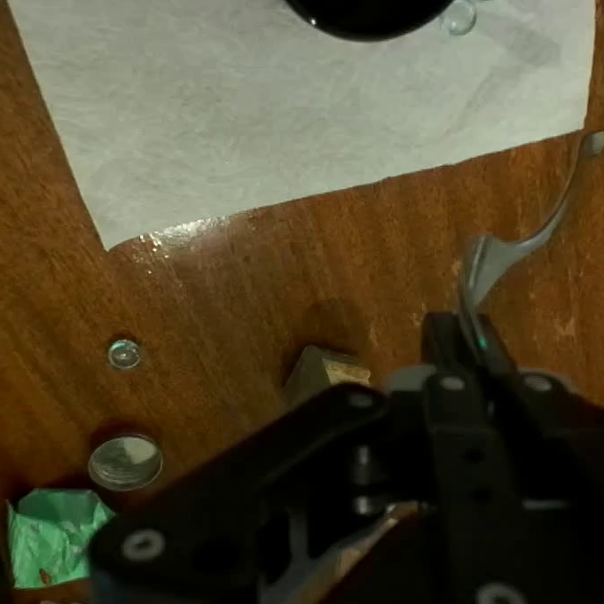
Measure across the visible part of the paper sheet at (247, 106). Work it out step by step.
Actual size ≈ 28.6 cm
Edges: (48, 106), (585, 106)
Size in pixels = 585 − 48 = 537 px
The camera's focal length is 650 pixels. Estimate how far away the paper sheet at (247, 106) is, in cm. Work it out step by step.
Depth = focal length × actual size / size in pixels = 650 × 28.6 / 537 = 34.6 cm
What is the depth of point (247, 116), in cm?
32.7
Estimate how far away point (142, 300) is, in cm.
36.0
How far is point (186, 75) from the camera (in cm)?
31.1
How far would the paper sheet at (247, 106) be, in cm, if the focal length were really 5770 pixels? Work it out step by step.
Depth = focal length × actual size / size in pixels = 5770 × 28.6 / 537 = 307.3 cm
